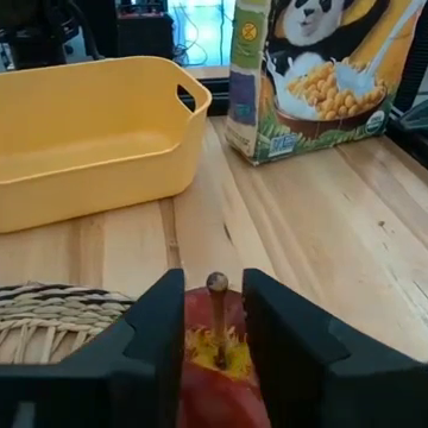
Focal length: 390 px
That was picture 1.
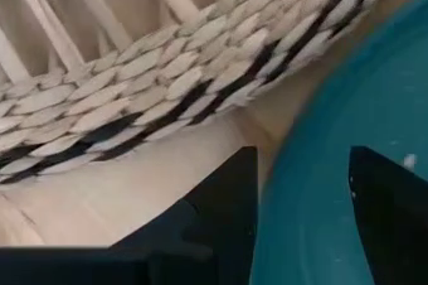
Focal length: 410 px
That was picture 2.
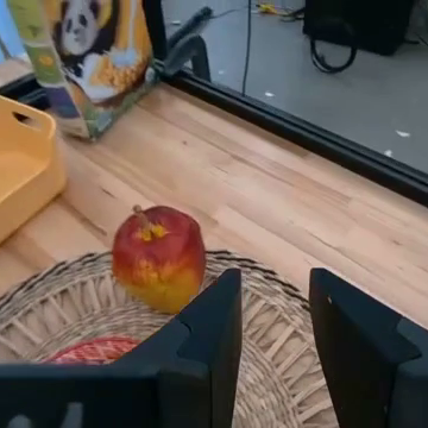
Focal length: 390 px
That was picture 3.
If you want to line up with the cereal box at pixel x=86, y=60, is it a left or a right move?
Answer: left
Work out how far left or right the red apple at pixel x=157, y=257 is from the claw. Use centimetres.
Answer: left by 7.3cm
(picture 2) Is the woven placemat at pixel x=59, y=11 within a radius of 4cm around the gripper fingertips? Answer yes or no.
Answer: no
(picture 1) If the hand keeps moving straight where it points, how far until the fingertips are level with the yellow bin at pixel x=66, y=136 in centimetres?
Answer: 27.9cm
